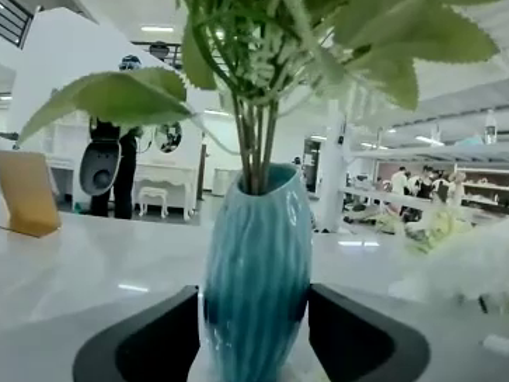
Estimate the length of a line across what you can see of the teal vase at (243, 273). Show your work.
Actual span ≈ 4.7 cm
Opposite edges: (206, 268), (309, 283)
Apparent span = √((309 − 206)² + (283 − 268)²) = 104 px
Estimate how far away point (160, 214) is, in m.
2.957
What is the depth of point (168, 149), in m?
3.167
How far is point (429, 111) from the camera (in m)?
1.597
